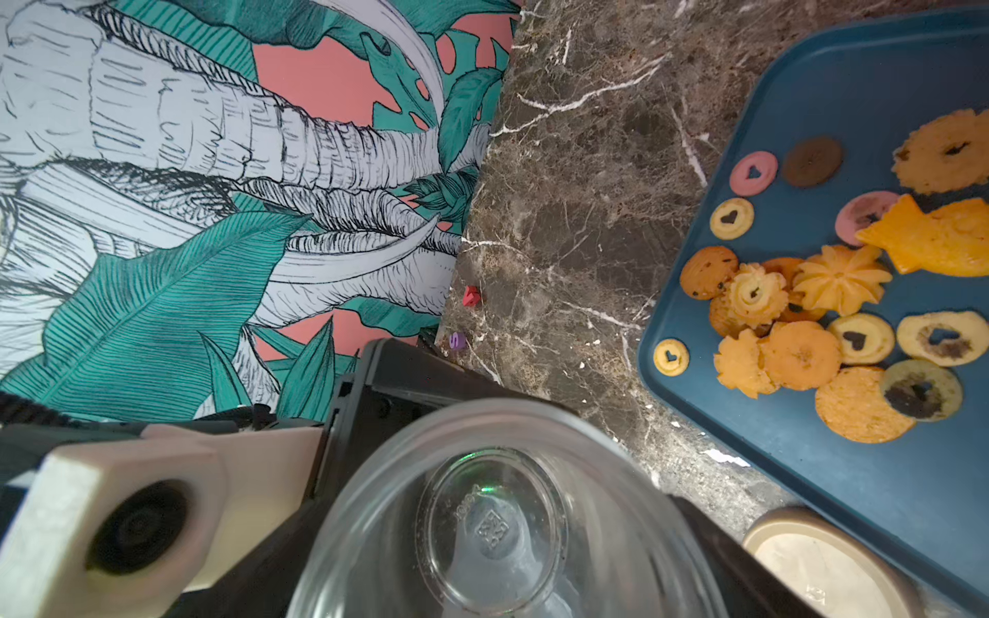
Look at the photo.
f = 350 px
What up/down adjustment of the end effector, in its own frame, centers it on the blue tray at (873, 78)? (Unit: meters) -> up by 0.117 m
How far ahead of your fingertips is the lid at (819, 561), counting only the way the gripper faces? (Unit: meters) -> approximately 0.074 m
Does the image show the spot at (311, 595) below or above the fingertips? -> below
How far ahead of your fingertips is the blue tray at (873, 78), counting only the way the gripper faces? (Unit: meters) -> approximately 0.199 m
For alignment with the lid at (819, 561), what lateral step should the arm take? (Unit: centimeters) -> right by 21.3 cm
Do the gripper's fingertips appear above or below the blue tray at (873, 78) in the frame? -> below
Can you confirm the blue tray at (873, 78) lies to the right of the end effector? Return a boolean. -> true
